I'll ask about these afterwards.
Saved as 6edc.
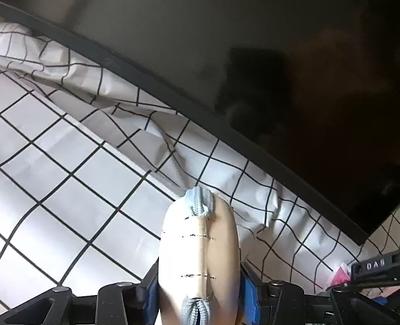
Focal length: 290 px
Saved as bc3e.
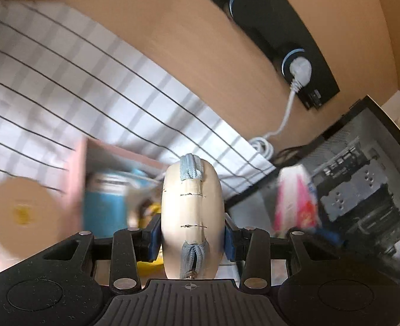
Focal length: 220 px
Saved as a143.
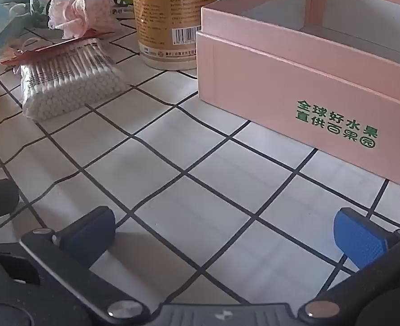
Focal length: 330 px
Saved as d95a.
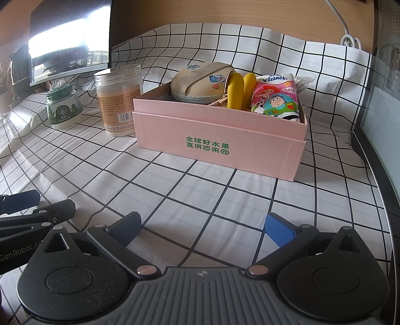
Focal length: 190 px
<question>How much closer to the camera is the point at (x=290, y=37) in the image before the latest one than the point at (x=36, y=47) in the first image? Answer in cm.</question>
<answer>14.5</answer>
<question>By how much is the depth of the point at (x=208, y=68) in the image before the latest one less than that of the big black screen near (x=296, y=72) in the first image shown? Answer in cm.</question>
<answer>4.8</answer>
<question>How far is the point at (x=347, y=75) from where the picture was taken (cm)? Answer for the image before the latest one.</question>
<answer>15.2</answer>
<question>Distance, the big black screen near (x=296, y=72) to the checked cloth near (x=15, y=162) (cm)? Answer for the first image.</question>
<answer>25.4</answer>
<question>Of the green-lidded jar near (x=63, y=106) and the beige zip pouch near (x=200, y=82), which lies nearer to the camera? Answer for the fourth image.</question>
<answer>beige zip pouch</answer>
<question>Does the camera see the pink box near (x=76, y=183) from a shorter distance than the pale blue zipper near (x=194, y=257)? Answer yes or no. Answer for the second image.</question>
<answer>no</answer>
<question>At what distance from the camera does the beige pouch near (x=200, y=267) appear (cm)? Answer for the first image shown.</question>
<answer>10.8</answer>
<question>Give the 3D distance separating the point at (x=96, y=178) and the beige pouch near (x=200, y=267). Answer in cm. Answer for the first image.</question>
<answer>14.1</answer>
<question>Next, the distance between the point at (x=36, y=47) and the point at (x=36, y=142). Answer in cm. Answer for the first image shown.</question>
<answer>17.9</answer>
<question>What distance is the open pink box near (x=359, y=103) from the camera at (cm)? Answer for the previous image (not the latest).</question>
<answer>15.5</answer>
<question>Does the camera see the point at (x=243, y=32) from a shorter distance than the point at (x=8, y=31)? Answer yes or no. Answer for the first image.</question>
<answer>yes</answer>
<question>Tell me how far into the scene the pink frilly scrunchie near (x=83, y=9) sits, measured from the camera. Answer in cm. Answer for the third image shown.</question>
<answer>26.7</answer>
